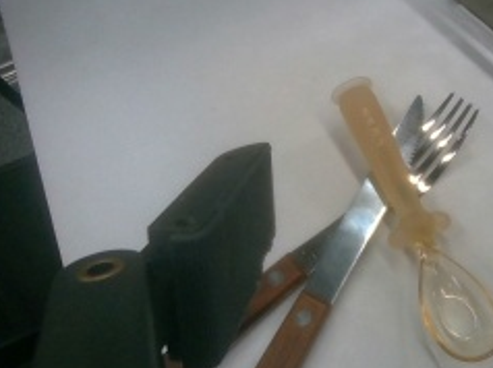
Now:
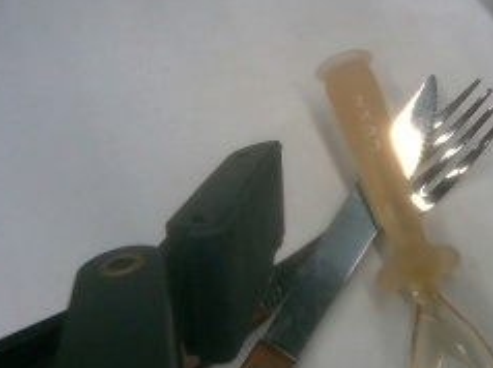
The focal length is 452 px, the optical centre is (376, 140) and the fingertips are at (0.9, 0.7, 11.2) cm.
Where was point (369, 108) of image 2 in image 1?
[373, 116]
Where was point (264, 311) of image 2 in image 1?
[303, 270]
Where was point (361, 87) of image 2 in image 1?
[366, 102]
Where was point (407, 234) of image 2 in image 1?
[409, 206]
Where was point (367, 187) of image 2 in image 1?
[377, 177]
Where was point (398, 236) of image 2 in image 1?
[403, 208]
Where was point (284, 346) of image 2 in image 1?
[321, 293]
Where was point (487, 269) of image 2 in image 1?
[473, 232]
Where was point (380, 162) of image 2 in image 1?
[386, 157]
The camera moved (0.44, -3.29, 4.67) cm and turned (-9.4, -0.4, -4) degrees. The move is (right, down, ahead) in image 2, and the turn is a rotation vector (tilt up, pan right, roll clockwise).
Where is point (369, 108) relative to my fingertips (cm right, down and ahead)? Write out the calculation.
Match in image 1: (373, 116)
Lens distortion: small
Without the rotation = (373, 116) rotated by (9.4, 0.4, 4) degrees = (380, 40)
Parallax in y = 40 - 108 = -68 px
Pixels from centre = 40 - 140 = -100 px
Depth = (focal length * move down - pixels from centre * move ahead) / parallax = (452 * (-3.29) - (-100) * 4.67) / (-68) = (-1487.08 - (-467)) / (-68) = -1020.08 / (-68) = 15.0 cm
Right of the camera = (x - centre x) * depth / focal length = (369 - 376) * 15.0 / 452 = -0.2 cm
Down from the camera = (y - centre y) * depth / focal length = (108 - 140) * 15.0 / 452 = -1.1 cm
Offset = (right, down, depth) - fingertips = (-0.2, -1.1, 15.0) - (0.9, 0.7, 11.2) = (-1.1, -1.8, 3.8) cm
Between the fingers? no
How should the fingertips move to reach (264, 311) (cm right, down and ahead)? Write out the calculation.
Match in image 1: (303, 270)
Lens distortion: small
Without the rotation = (303, 270) rotated by (9.4, 0.4, 4) degrees = (302, 188)
Parallax in y = 188 - 311 = -123 px
Pixels from centre = 188 - 140 = 48 px
Depth = (focal length * move down - pixels from centre * move ahead) / parallax = (452 * (-3.29) - 48 * 4.67) / (-123) = (-1487.08 - 224.16) / (-123) = -1711.24 / (-123) = 13.9 cm
Right of the camera = (x - centre x) * depth / focal length = (264 - 376) * 13.9 / 452 = -3.4 cm
Down from the camera = (y - centre y) * depth / focal length = (311 - 140) * 13.9 / 452 = 5.3 cm
Offset = (right, down, depth) - fingertips = (-3.4, 5.3, 13.9) - (0.9, 0.7, 11.2) = (-4.3, 4.6, 2.7) cm
Between the fingers? no
